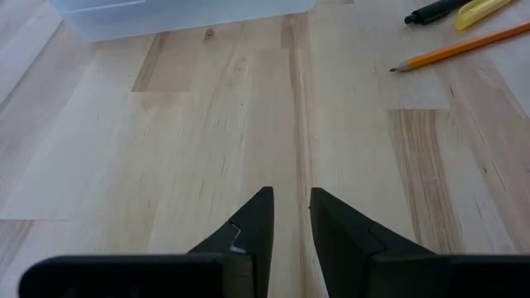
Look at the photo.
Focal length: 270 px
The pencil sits 20.3 centimetres from the camera.
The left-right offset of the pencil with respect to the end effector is 14.2 centimetres to the right.
